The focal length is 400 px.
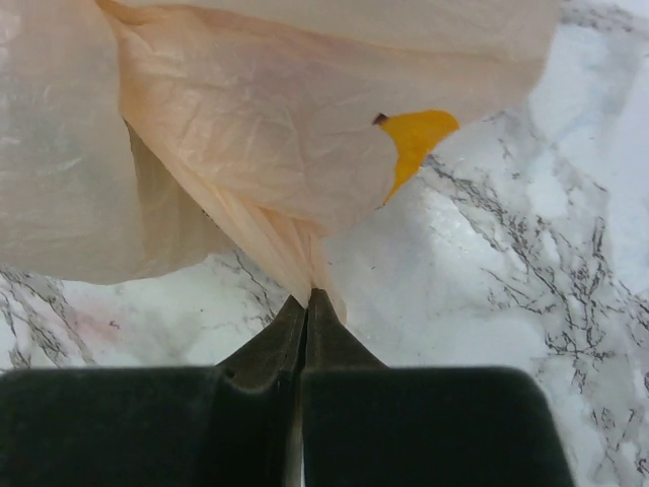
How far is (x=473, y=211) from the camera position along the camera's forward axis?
0.686 feet

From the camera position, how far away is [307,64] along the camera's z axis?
0.388 feet

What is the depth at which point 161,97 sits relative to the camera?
112 mm

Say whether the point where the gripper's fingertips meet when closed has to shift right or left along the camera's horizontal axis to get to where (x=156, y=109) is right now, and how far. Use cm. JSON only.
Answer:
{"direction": "left", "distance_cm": 4.3}

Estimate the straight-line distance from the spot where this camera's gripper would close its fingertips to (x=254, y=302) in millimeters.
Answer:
90

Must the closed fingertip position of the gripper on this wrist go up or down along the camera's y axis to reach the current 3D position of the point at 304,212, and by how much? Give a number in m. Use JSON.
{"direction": "up", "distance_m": 0.031}

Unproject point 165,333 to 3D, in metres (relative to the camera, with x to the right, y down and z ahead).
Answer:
(-0.098, 0.053, 0.240)

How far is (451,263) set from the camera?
216 millimetres

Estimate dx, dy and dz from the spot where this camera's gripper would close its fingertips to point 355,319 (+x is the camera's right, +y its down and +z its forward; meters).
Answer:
(0.022, 0.022, 0.079)

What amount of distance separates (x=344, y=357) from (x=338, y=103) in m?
0.08

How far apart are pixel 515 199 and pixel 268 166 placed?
0.14 meters

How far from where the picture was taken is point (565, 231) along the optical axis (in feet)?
0.68

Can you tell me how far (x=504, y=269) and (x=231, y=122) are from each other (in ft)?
0.54

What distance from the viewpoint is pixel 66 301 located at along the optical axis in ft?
0.79

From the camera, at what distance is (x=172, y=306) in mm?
236

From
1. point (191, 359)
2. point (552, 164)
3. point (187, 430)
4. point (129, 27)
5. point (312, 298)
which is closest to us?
point (187, 430)

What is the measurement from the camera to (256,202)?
0.13 m

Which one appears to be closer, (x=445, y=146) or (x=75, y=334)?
(x=445, y=146)

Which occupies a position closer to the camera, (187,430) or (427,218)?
(187,430)

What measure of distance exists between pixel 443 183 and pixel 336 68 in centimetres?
10.6

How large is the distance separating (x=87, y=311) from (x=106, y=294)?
0.02 metres

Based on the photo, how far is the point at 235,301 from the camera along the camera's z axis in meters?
0.23

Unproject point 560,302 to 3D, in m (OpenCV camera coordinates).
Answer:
(0.127, 0.031, 0.215)

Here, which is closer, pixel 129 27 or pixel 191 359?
pixel 129 27

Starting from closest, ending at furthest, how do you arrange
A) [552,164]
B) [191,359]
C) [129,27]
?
[129,27]
[552,164]
[191,359]

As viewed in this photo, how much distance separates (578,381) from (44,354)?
0.32 metres

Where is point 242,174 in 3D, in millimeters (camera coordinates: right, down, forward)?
(-26, -23, 125)
